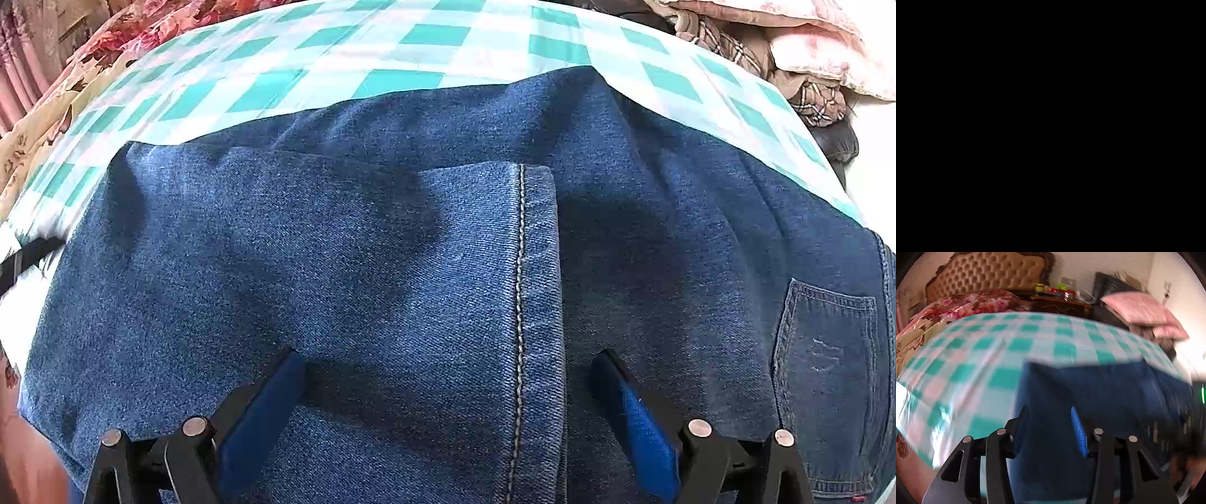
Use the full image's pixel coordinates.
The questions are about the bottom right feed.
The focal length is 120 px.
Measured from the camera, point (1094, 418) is 16.1 centimetres away.
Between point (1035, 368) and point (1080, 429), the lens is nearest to point (1080, 429).
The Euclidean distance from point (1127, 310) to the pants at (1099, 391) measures 77.3 centimetres.
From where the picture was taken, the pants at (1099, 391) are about 19.6 centimetres away.
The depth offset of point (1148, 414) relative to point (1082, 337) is -18.6 centimetres.
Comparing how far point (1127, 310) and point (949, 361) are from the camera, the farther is point (1127, 310).
